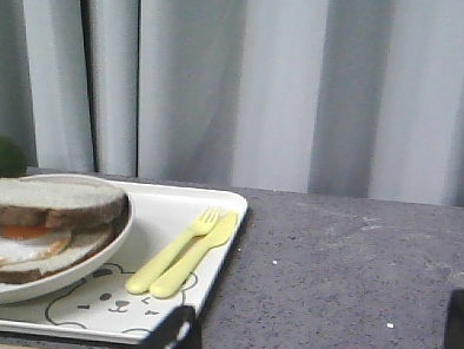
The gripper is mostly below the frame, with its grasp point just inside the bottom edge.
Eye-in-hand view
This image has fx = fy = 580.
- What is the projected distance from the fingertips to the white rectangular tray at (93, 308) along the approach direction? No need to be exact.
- 32 cm.
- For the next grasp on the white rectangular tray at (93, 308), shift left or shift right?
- Left.
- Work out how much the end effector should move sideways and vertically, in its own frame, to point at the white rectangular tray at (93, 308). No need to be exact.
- Left: 19 cm, down: 20 cm.
